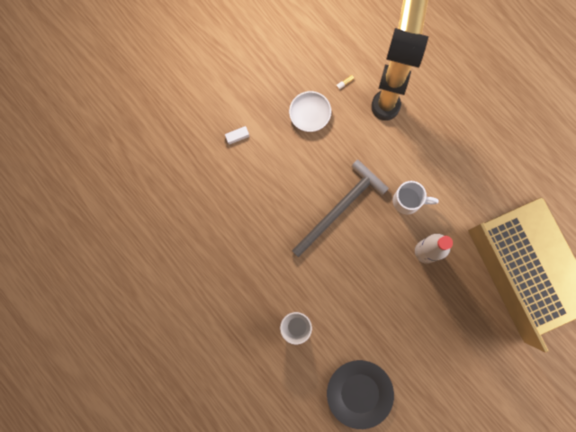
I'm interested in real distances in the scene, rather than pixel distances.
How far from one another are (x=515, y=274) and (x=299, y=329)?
558 millimetres

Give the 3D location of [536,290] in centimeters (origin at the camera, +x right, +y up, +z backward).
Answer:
(61.8, -18.4, -146.2)

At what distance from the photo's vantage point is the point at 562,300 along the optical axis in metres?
1.456

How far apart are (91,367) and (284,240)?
59.2 centimetres

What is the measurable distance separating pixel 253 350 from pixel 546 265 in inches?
30.14

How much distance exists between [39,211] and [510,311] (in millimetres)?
1241

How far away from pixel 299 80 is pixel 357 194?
352mm

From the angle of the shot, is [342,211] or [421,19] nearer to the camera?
[421,19]

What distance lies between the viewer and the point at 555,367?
1.446 metres

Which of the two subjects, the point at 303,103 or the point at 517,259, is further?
the point at 303,103

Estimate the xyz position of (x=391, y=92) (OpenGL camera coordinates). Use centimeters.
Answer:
(24.3, 28.9, -137.5)

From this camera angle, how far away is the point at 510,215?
149.2 cm

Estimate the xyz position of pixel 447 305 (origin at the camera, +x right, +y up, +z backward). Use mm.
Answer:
(402, -225, -1481)

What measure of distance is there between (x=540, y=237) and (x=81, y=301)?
3.892 ft

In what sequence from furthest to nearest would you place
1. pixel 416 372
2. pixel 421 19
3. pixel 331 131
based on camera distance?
pixel 331 131
pixel 416 372
pixel 421 19

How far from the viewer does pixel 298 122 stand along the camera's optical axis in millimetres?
1558

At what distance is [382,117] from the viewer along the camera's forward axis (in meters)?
1.532

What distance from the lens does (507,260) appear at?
1.476 meters

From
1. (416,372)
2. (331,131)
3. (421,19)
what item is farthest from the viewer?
(331,131)

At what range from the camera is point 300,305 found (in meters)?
1.500

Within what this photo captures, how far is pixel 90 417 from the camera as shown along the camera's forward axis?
1.488 metres

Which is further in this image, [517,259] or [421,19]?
[517,259]

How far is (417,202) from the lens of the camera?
1518 mm
